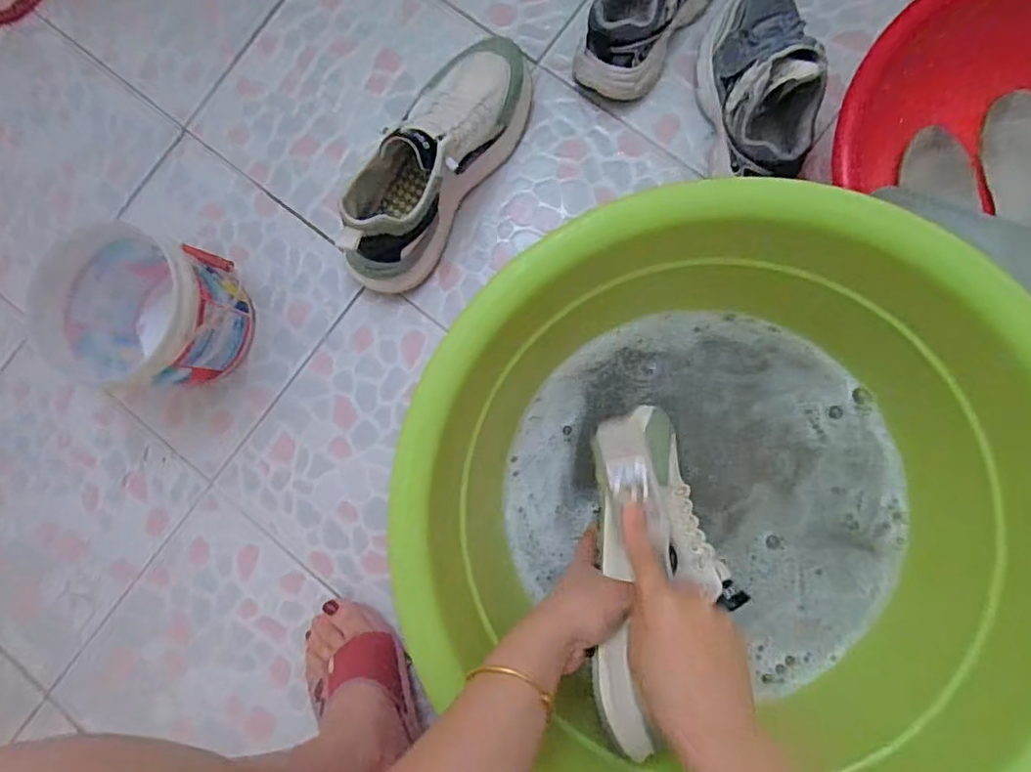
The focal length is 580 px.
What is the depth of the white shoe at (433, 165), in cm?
58.7
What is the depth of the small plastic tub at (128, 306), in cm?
58.7
